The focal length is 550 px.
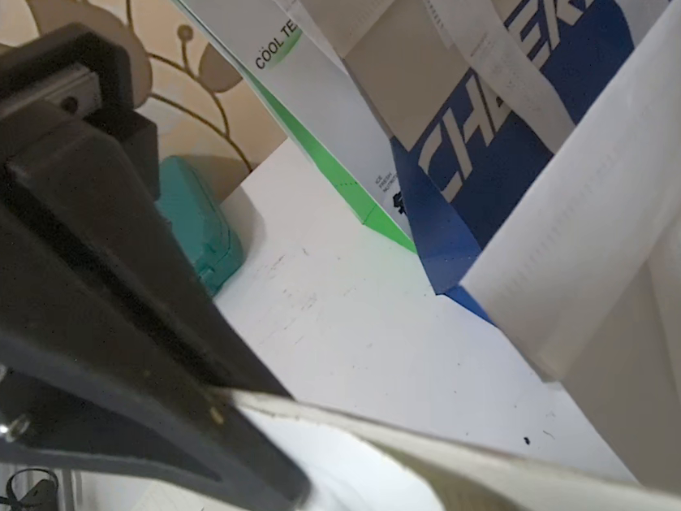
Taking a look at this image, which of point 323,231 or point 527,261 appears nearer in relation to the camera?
point 527,261

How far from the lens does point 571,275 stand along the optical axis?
0.134 m

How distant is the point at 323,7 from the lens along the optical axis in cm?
20.5

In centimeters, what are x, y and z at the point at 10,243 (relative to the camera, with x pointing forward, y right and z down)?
(11.0, -6.4, -0.2)

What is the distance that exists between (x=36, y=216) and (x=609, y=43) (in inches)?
10.49

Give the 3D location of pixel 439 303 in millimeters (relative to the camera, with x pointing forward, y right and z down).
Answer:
(423, 79, 36)

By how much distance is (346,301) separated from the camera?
0.474 meters

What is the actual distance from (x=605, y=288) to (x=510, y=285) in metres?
0.027

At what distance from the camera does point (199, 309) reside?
0.403 feet

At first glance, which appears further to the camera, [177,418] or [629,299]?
[629,299]

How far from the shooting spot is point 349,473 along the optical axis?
9.3 centimetres

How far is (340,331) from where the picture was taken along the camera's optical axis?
1.512 ft

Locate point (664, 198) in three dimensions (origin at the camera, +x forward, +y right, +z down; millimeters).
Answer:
(139, 84, -13)

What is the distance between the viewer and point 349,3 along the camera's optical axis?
0.687 feet

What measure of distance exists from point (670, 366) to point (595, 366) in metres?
0.026

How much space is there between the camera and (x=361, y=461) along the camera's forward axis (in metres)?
0.090

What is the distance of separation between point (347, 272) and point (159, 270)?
372mm

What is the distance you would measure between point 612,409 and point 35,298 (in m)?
0.142

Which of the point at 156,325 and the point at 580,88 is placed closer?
the point at 156,325

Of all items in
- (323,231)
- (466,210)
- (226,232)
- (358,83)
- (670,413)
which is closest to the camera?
(670,413)

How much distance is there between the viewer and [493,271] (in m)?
0.129

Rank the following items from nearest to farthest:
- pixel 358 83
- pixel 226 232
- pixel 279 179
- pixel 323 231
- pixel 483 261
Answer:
pixel 483 261
pixel 358 83
pixel 323 231
pixel 226 232
pixel 279 179

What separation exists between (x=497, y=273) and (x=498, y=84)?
14.9 cm
